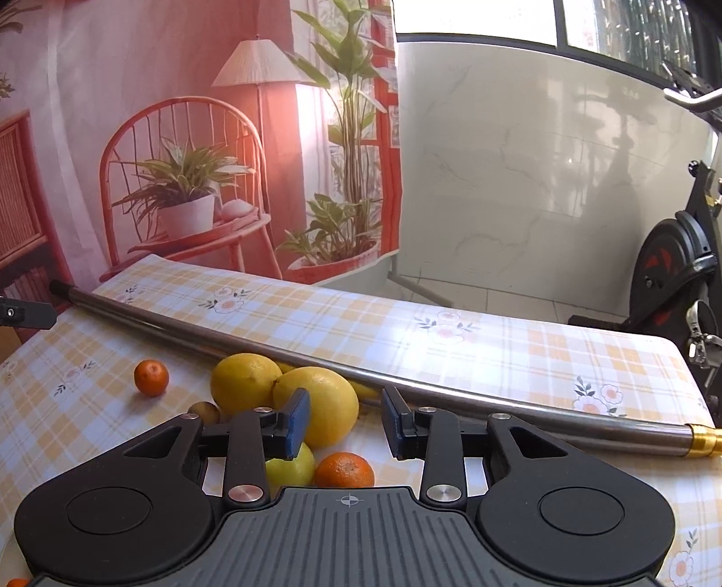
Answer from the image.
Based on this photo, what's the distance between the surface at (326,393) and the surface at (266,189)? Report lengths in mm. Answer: Taking depth into account, the surface at (326,393) and the surface at (266,189) are 727 millimetres apart.
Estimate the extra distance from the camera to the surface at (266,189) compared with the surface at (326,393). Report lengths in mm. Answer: The camera's distance to the surface at (266,189) is greater than its distance to the surface at (326,393) by 591 millimetres.
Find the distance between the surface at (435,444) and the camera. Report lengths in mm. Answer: The distance from the camera to the surface at (435,444) is 76 millimetres.
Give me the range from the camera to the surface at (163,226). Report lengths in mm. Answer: The surface at (163,226) appears at a camera distance of 681 millimetres.
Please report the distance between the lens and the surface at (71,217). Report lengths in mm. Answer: From the look of it, the surface at (71,217) is 522 millimetres from the camera.
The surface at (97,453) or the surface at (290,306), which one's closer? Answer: Between the surface at (290,306) and the surface at (97,453), the lens is nearest to the surface at (97,453).
